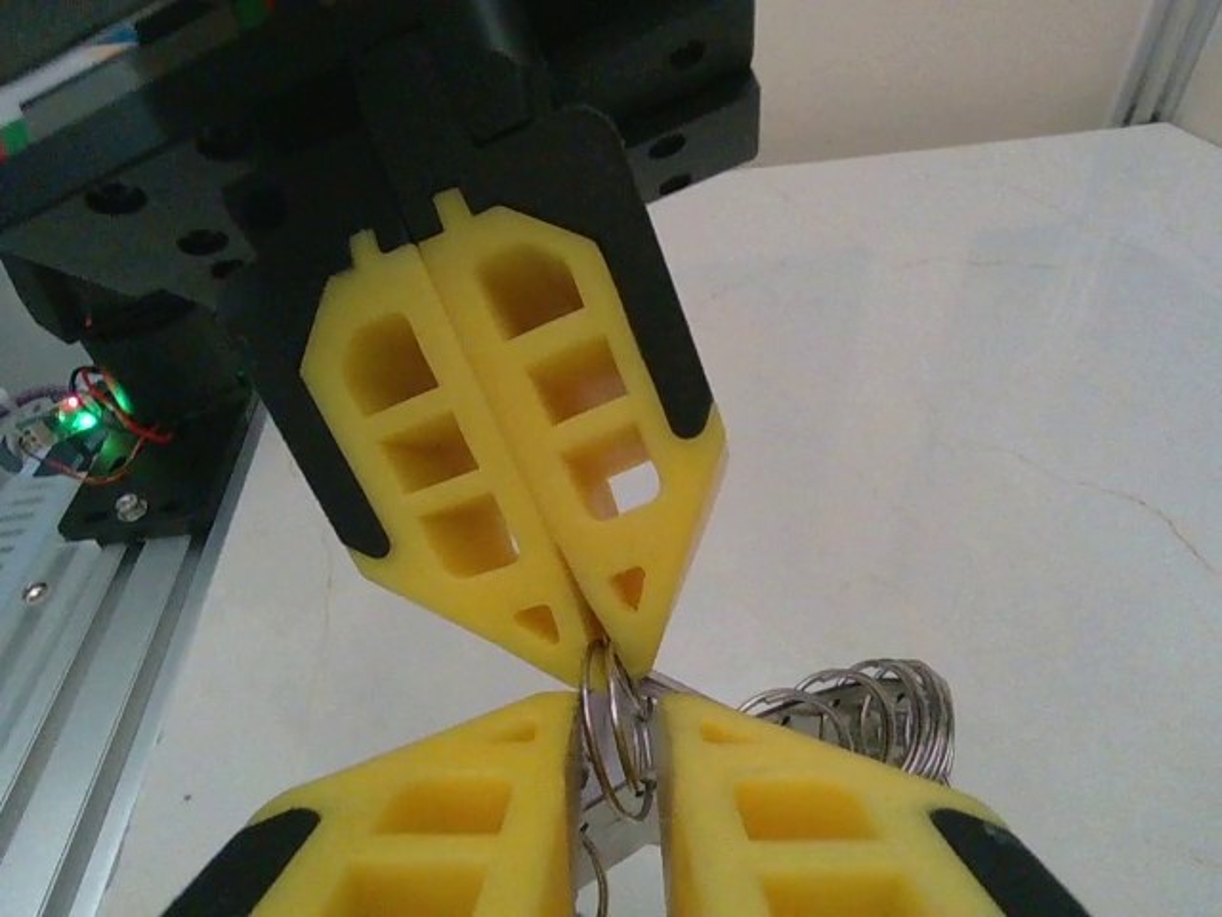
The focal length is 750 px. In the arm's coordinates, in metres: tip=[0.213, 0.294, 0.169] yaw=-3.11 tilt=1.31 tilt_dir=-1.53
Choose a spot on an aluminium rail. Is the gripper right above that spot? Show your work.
Aluminium rail: pixel (77, 633)
Going straight down, the gripper lands at: (619, 753)
Error right in the picture ~ -0.232 m
Error up in the picture ~ 0.134 m
Picture right, in the arm's axes = (cos(yaw), sin(yaw)) = (cos(-3.11), sin(-3.11)) = (-1.000, -0.032)
Picture up, in the arm's axes = (-sin(yaw), cos(yaw)) = (0.032, -1.000)
Move = error right * picture right + error up * picture up = -0.232 * (-1.000, -0.032) + 0.134 * (0.032, -1.000) = (0.236, -0.127) m
Goal = tip + move = (0.213, 0.294) + (0.236, -0.127) = (0.449, 0.167) m
Distance to move = sqrt(0.236**2 + (-0.127)**2) = 0.268 m
Lined up (within 0.02 m)? 0.268 >= 0.02, so no
